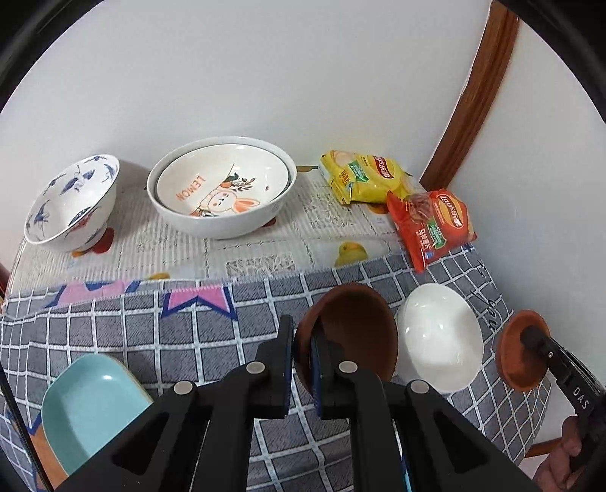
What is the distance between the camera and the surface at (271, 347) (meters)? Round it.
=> That's 0.09 meters.
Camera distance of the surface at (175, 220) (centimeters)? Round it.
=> Estimated at 22 centimeters.
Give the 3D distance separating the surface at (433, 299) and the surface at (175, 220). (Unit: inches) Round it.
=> That's roughly 12 inches.
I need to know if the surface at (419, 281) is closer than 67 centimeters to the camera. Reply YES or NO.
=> YES
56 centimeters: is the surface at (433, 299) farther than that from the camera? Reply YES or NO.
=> NO
